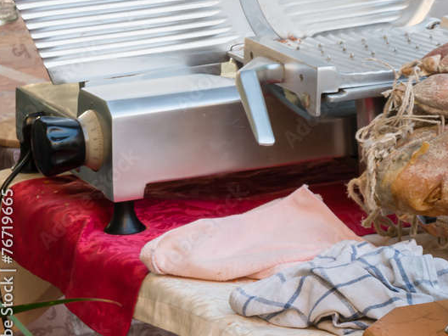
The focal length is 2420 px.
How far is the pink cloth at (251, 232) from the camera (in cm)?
304.4
